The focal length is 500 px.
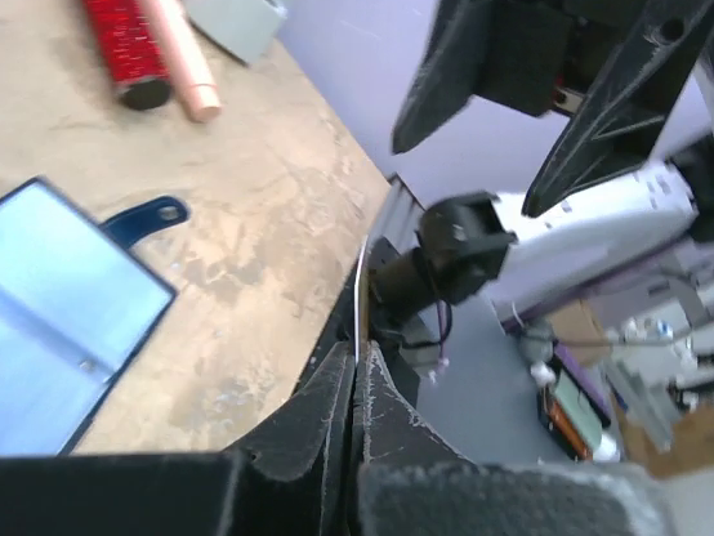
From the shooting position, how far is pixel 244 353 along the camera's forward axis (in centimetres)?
35.7

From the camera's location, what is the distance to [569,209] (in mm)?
456

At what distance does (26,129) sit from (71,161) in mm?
28

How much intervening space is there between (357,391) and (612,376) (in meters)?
1.485

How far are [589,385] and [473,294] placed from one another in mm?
518

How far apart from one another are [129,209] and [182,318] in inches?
2.97

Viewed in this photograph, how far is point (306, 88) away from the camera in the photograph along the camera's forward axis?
0.688 metres

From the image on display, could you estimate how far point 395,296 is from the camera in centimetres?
50.5

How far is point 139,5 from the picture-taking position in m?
0.399

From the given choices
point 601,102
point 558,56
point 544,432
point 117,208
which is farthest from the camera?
point 544,432

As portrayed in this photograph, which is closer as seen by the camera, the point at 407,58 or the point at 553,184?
the point at 553,184

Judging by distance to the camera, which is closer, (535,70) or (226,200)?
(535,70)

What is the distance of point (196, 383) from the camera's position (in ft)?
1.029

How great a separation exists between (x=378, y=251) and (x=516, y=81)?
0.361 meters

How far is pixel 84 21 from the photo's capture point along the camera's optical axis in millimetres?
399

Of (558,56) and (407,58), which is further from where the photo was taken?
(407,58)

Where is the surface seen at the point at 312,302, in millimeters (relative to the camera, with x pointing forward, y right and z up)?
(452, -39, -31)

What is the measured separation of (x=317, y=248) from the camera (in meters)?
0.506

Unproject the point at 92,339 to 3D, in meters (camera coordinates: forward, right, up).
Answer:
(0.264, -0.136, -0.037)

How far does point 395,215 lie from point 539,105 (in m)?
0.459

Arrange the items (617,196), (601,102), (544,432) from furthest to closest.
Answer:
1. (544,432)
2. (617,196)
3. (601,102)

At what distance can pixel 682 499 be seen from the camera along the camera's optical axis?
240.8cm

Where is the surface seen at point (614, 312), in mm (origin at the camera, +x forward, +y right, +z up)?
(882, 466, -81)
